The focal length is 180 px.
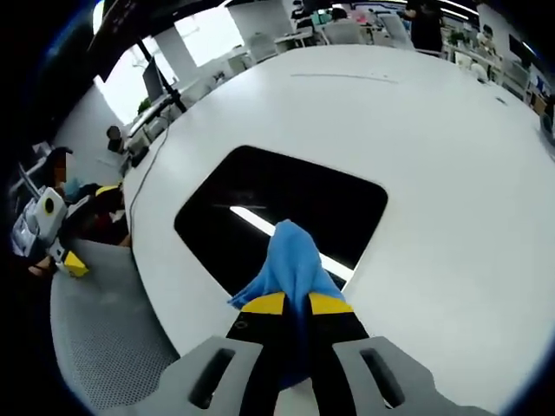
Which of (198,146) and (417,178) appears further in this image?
(198,146)

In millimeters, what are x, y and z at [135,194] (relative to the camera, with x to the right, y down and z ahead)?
(-368, -43, 330)

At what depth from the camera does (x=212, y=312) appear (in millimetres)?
142

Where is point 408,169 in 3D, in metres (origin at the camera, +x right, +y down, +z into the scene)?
(0.125, -0.045, 0.158)

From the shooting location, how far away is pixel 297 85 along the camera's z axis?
13.99 inches

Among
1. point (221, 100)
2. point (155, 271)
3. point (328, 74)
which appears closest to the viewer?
point (155, 271)

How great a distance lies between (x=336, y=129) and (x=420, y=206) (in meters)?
0.15

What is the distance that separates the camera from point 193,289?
161 millimetres

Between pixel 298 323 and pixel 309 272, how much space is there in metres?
0.03

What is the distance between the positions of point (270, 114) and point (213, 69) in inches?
197.89

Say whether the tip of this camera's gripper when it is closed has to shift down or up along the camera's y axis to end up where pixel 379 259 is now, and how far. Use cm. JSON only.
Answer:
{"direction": "up", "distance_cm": 1.9}

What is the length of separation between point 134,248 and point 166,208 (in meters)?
0.10

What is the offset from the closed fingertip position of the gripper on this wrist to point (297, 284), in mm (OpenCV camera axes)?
(-5, -11, -21)

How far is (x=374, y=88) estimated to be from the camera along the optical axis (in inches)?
10.44

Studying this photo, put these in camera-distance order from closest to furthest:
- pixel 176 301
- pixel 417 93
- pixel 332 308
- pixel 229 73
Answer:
pixel 332 308
pixel 176 301
pixel 417 93
pixel 229 73

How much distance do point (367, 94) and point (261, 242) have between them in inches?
12.15

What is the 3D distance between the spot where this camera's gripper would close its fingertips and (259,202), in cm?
9.7

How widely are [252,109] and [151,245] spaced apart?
0.32m

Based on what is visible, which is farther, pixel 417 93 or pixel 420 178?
pixel 417 93

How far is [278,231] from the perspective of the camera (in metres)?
0.13

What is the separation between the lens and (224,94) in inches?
20.70

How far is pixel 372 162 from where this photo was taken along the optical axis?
6.90 inches

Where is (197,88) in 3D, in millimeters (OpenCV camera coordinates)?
(-2303, -3149, 3472)

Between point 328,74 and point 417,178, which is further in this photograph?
point 328,74

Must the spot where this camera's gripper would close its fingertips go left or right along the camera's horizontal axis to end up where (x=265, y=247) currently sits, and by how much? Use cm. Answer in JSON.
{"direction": "left", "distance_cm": 3.0}

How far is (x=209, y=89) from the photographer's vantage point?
143.48 inches

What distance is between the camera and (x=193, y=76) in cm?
322.9
